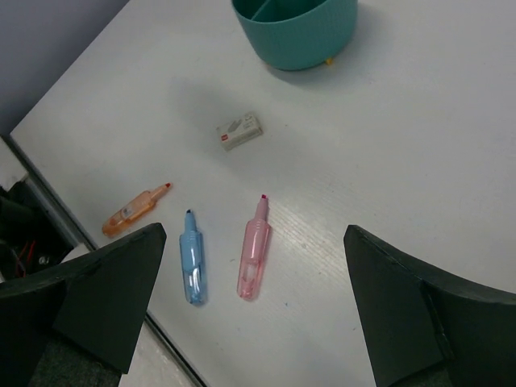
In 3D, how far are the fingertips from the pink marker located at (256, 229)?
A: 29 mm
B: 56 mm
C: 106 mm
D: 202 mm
D
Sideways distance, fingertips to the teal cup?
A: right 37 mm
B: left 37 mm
A
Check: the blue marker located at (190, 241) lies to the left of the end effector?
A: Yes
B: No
A
